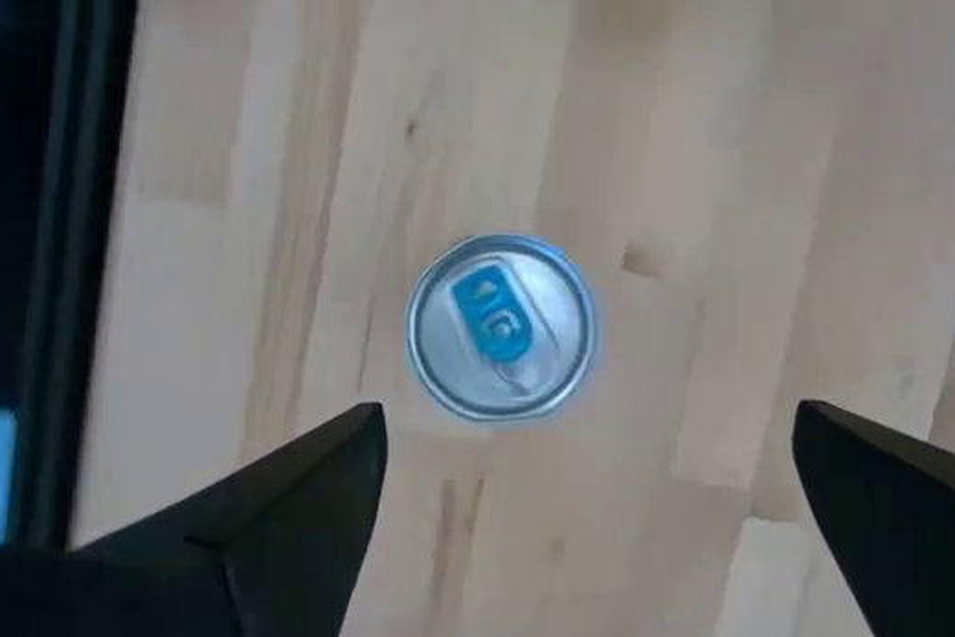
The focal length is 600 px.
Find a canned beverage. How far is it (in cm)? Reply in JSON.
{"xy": [502, 314], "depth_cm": 28.8}
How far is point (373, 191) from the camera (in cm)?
27.7
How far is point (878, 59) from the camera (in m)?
0.293
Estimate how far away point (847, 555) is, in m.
0.092
